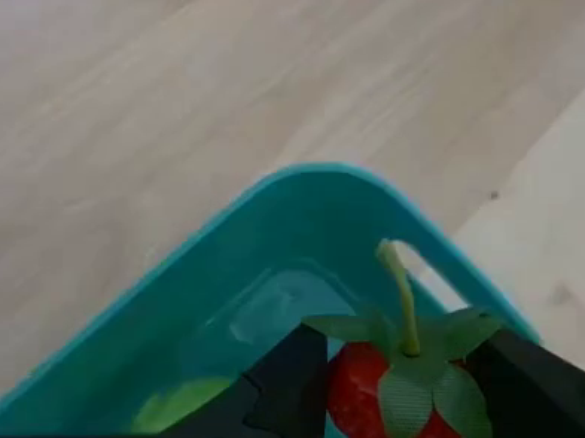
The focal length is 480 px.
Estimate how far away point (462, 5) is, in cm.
22.4
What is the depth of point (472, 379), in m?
0.094
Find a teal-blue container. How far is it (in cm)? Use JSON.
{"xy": [277, 265], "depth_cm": 16.7}
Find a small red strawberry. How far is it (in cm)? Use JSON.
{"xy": [405, 398], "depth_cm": 9.1}
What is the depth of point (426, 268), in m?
0.187
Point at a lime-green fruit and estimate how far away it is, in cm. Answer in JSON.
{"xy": [171, 404], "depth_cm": 15.1}
